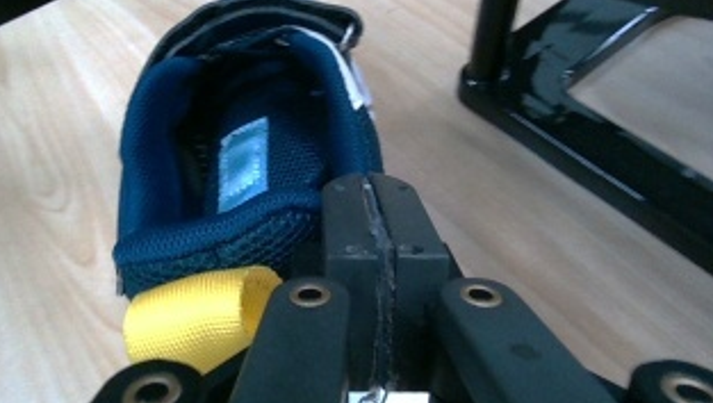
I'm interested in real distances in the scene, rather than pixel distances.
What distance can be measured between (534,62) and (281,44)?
0.452 feet

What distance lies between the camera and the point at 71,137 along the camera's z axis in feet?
0.817

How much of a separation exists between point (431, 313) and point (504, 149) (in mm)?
165

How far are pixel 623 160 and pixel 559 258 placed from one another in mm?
49

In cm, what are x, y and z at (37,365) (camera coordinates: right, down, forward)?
(-12.3, 6.3, 18.3)

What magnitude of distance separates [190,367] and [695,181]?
206 millimetres

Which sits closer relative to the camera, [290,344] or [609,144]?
[290,344]

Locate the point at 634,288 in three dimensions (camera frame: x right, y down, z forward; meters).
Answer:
(0.101, 0.031, 0.188)

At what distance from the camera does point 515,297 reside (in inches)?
2.90

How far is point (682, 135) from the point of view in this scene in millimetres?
225

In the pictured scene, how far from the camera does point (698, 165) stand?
21.5cm

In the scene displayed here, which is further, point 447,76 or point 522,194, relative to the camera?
point 447,76

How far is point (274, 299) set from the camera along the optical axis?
0.070 metres

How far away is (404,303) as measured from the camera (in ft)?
0.262

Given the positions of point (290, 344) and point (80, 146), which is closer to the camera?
point (290, 344)

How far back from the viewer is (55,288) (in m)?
0.201

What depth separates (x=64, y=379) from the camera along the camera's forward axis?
0.588 ft

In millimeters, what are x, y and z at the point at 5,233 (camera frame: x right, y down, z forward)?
(-163, 15, 218)

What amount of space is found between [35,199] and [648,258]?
0.268 m

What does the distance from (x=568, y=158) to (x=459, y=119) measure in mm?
52

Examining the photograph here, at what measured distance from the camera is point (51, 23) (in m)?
0.308

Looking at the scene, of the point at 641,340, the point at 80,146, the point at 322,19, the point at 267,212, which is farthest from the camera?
the point at 80,146

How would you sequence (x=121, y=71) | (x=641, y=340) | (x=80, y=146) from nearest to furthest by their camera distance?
(x=641, y=340)
(x=80, y=146)
(x=121, y=71)
